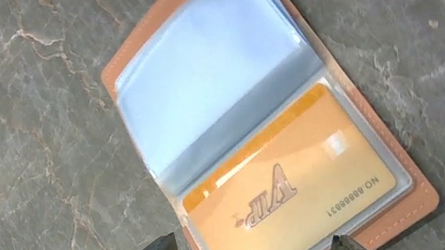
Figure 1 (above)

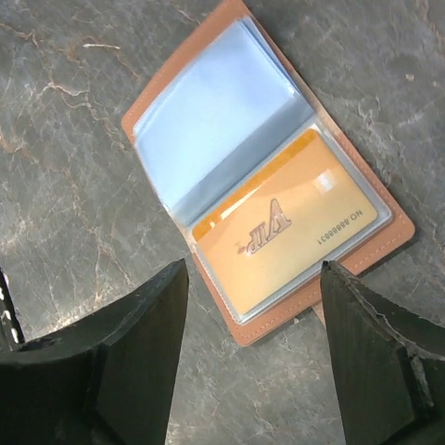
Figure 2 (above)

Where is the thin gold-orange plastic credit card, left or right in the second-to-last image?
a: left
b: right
b
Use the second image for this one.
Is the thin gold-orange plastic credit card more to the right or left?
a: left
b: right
b
